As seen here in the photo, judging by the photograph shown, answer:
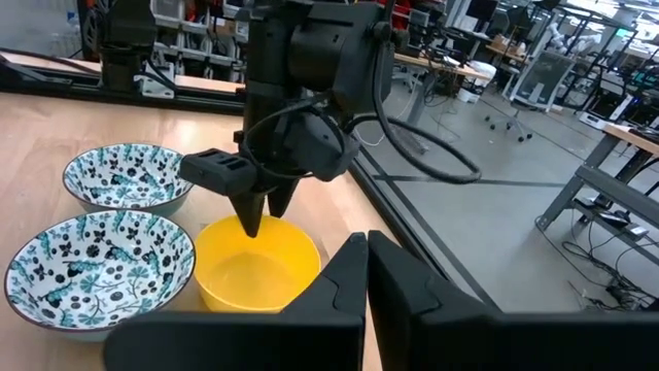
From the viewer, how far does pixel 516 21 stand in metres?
4.59

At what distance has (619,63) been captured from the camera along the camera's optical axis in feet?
13.75

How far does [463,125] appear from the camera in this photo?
3931mm

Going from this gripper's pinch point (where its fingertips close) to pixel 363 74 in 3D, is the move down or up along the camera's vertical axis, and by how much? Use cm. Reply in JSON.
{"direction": "up", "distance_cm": 10.2}

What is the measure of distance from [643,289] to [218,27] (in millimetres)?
3090

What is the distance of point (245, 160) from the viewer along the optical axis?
28.7cm

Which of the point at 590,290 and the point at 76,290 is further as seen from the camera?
the point at 590,290

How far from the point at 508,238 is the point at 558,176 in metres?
1.70

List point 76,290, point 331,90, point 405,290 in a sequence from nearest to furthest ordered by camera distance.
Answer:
point 405,290 → point 331,90 → point 76,290

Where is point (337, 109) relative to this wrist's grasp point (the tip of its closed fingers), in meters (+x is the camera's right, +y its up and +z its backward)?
(-0.006, 0.080, -0.154)

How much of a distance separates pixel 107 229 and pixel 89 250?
23mm

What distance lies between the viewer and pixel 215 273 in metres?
0.33

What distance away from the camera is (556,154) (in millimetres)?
3945

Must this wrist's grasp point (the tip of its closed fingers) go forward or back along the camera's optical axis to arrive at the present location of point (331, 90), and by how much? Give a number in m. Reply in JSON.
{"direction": "forward", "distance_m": 0.139}

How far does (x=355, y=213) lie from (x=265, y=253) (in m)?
0.17

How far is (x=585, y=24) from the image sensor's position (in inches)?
168.71

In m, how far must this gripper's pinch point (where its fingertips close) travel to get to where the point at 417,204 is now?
2.20

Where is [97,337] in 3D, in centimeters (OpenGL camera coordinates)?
(-16.0, -10.2, -22.4)

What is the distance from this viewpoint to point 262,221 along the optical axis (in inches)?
14.20

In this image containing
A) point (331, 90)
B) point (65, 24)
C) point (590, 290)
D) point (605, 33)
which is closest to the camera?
point (331, 90)

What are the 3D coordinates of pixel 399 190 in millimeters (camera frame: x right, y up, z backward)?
(477, -16, -2345)

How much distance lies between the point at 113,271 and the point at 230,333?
327mm

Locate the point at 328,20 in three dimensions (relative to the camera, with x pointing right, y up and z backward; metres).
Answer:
(-0.002, 0.125, -0.248)

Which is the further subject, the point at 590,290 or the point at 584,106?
the point at 584,106

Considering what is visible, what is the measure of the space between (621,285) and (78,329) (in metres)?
2.71

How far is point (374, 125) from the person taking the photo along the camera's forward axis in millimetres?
3237

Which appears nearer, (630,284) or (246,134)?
(246,134)
